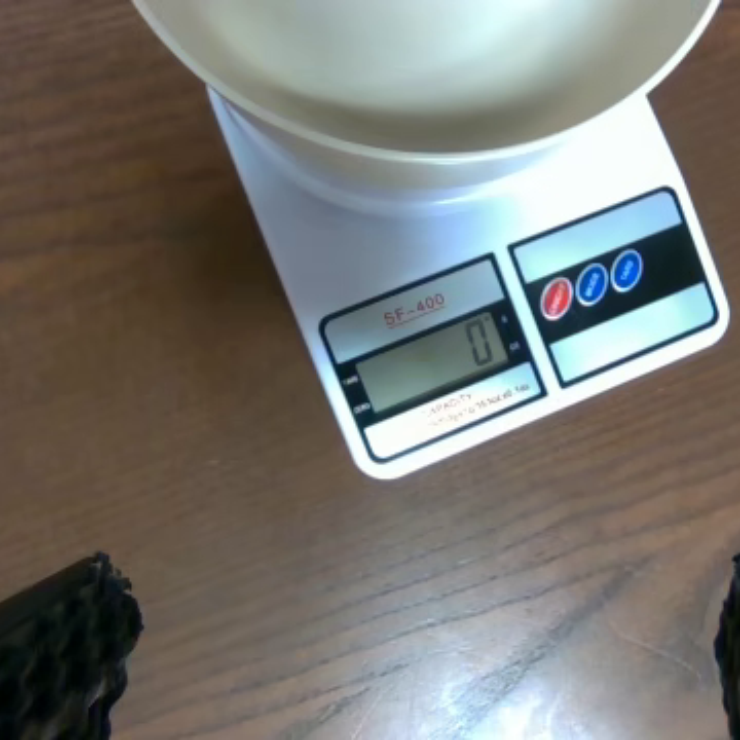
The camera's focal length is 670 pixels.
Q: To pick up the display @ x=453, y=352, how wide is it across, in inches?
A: About 0.7 in.
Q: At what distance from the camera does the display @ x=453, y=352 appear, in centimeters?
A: About 23.8 cm.
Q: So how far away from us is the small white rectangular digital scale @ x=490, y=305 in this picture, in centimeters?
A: About 24.0 cm.
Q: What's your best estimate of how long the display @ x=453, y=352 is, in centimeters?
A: About 5.1 cm.
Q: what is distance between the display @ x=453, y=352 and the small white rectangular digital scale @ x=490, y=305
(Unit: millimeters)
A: About 22 mm.
